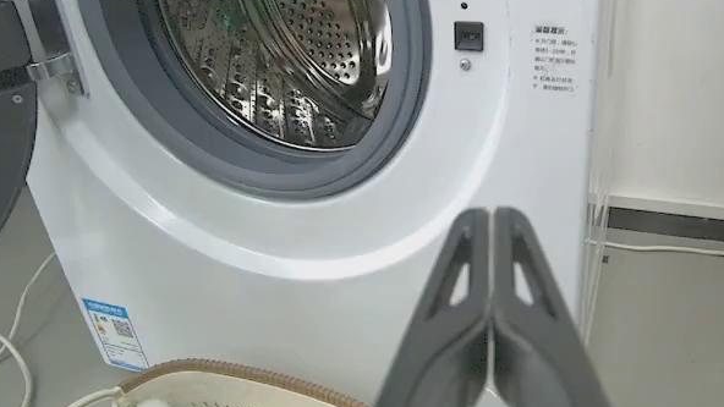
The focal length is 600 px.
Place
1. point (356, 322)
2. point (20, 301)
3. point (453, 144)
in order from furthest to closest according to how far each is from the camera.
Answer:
point (20, 301)
point (356, 322)
point (453, 144)

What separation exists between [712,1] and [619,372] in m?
0.540

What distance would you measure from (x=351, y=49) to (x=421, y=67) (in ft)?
1.455

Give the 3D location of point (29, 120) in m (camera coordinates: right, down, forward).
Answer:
(-0.305, -0.079, 0.623)

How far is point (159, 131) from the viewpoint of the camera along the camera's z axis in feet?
2.087

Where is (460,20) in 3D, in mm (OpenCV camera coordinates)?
(73, -136, 437)

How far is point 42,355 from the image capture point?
0.953 m

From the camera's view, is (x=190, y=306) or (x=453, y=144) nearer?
(x=453, y=144)

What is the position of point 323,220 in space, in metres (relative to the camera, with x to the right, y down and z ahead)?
(-0.034, 0.016, 0.592)

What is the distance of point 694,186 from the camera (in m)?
0.917

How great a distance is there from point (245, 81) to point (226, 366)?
0.339 metres

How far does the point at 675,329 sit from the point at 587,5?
60.8 centimetres

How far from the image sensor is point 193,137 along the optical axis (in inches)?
24.92

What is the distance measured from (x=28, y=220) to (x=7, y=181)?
2.547 ft

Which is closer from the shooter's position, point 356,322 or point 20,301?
point 356,322

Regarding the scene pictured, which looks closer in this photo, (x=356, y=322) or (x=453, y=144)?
(x=453, y=144)

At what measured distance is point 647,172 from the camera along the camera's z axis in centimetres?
94.3

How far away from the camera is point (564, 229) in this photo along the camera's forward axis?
1.508 feet

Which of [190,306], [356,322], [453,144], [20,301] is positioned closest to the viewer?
[453,144]

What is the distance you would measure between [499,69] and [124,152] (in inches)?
16.28

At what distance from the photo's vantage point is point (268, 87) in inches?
32.15

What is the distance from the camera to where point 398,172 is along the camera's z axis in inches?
20.83

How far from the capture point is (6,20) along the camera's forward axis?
0.585 m
